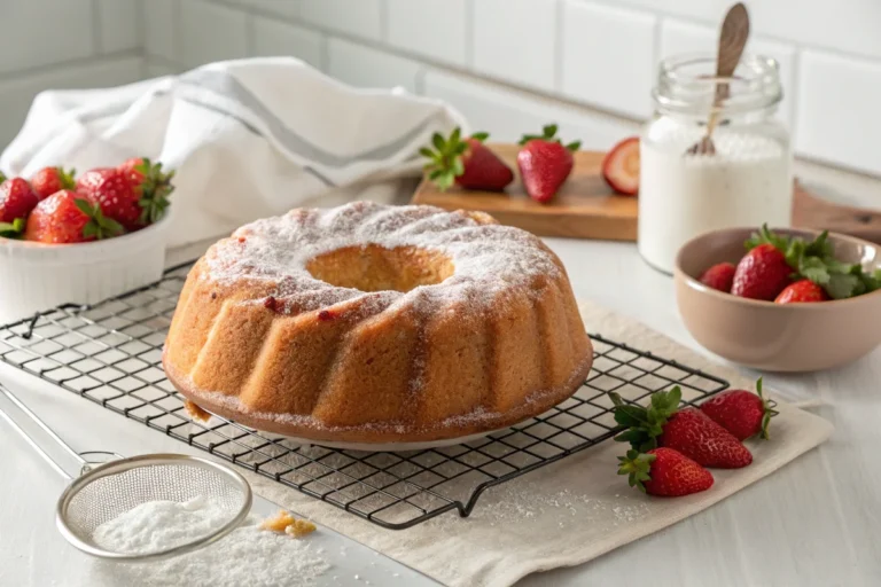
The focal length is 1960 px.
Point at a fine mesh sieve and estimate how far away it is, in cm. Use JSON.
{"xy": [146, 488], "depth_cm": 99.2}
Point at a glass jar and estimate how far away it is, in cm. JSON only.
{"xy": [716, 174], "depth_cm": 125.7}
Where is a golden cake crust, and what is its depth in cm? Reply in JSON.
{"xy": [376, 326], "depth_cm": 100.5}
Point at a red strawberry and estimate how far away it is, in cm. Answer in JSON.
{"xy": [678, 431], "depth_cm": 102.5}
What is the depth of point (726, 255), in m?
1.201
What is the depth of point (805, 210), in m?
1.329
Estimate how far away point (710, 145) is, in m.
1.260
